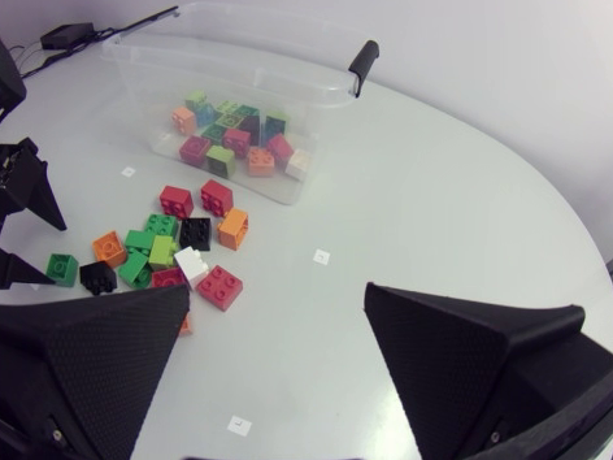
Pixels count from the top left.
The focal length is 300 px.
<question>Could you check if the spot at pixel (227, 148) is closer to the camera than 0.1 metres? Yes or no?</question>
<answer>No.</answer>
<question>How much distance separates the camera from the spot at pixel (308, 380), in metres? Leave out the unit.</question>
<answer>0.251</answer>
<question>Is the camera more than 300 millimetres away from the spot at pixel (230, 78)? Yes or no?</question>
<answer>No.</answer>
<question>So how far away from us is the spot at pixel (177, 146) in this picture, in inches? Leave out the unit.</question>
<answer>13.4</answer>
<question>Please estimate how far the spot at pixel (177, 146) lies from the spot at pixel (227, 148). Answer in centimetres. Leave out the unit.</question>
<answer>8.6</answer>
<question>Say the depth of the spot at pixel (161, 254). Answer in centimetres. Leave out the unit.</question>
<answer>26.2</answer>
